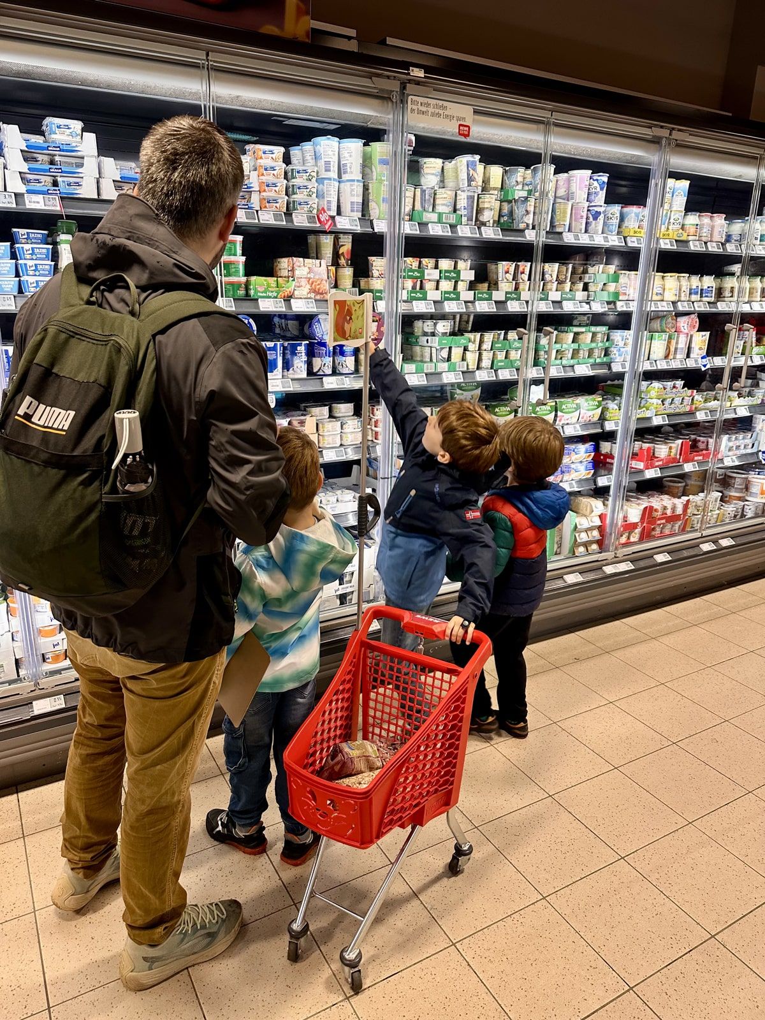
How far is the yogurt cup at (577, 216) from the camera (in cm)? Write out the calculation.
Endpoints: (579, 202), (577, 233)
Actual size: about 14.6 cm
Size in pixels = sqrt((579 - 577)^2 + (233 - 202)^2) = 31 px
Focal length: about 730 px
Distance = focal length * actual size / size in pixels = 730 * 14.6 / 31 = 343.8 cm
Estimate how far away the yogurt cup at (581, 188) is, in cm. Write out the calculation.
Endpoints: (580, 169), (580, 203)
Actual size: about 15.5 cm
Size in pixels = 203 - 169 = 34 px
Distance = focal length * actual size / size in pixels = 730 * 15.5 / 34 = 332.8 cm
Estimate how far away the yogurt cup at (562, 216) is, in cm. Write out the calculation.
Endpoints: (563, 200), (559, 232)
Actual size: about 14.9 cm
Size in pixels = sqrt((563 - 559)^2 + (232 - 200)^2) = 32 px
Distance = focal length * actual size / size in pixels = 730 * 14.9 / 32 = 339.9 cm
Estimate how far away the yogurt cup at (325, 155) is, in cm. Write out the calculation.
Endpoints: (325, 136), (324, 178)
Actual size: about 15.2 cm
Size in pixels = sqrt((325 - 324)^2 + (178 - 136)^2) = 42 px
Distance = focal length * actual size / size in pixels = 730 * 15.2 / 42 = 264.2 cm
